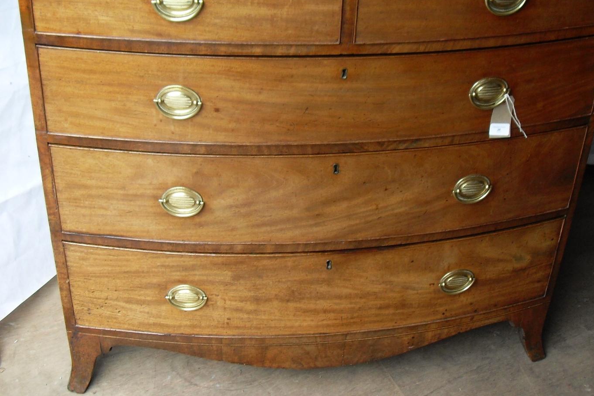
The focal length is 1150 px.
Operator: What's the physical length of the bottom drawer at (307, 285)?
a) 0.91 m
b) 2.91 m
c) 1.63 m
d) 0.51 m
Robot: a
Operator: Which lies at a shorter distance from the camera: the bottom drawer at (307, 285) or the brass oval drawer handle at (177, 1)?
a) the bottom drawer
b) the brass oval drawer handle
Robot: b
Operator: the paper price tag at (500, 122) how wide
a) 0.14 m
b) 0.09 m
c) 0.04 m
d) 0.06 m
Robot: c
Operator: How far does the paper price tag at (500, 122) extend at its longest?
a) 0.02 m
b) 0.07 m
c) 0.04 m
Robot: b
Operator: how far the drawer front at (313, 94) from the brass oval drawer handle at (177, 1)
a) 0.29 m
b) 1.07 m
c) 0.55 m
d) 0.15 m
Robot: a
